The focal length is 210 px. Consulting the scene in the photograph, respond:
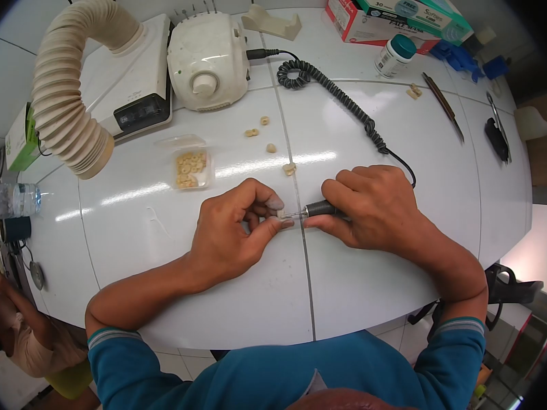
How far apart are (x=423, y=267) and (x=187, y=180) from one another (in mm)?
346

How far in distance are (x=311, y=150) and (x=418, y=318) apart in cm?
145.5

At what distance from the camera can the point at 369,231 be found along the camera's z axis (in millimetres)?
213

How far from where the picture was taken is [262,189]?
0.224 meters

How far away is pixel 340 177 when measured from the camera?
0.247 meters

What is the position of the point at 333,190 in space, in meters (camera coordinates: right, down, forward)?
(0.068, -0.017, 0.233)

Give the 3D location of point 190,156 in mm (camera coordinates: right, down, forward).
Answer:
(-115, -67, 270)

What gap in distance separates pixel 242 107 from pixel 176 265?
0.233 m

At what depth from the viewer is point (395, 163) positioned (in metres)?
0.275

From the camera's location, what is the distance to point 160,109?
0.223 m

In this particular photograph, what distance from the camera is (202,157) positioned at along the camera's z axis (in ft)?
0.891

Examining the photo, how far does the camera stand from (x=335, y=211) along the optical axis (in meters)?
0.244

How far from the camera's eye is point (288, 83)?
26.2 centimetres

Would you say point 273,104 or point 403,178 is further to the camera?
point 273,104

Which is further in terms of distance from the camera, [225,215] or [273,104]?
[273,104]

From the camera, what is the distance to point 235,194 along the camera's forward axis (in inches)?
8.30

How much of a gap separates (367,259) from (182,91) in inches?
13.49

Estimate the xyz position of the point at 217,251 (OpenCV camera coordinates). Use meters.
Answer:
(-0.058, 0.047, 0.207)

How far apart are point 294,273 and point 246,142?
0.630 ft

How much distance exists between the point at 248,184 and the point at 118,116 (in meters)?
0.211
